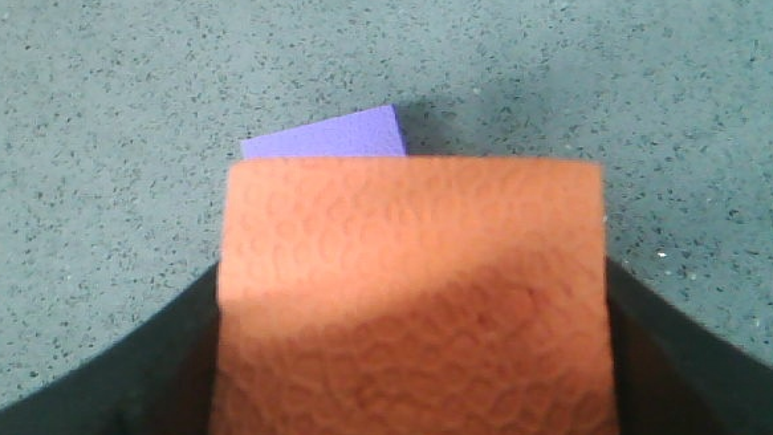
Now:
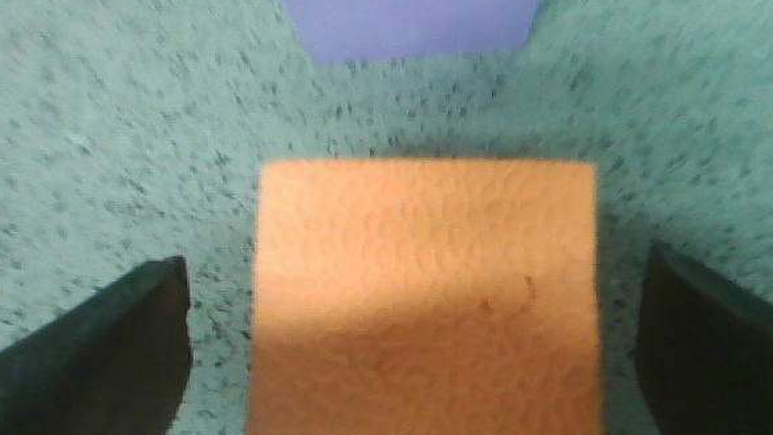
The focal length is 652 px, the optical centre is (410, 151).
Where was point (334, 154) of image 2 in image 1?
hidden
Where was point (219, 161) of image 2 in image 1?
hidden
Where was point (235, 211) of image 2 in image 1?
hidden
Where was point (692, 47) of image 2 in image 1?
hidden
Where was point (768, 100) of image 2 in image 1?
hidden
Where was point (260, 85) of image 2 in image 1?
hidden
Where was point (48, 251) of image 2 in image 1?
out of view
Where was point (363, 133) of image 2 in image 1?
hidden
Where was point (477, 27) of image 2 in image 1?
hidden
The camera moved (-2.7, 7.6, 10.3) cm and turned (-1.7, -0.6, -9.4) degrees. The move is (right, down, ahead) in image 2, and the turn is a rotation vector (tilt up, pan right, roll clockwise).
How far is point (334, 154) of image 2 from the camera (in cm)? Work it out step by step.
Same point in image 1: hidden, so can't triangulate
Depth ~ 17.7 cm
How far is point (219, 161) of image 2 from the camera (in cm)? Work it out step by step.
Same point in image 1: hidden, so can't triangulate
Depth ~ 17.9 cm
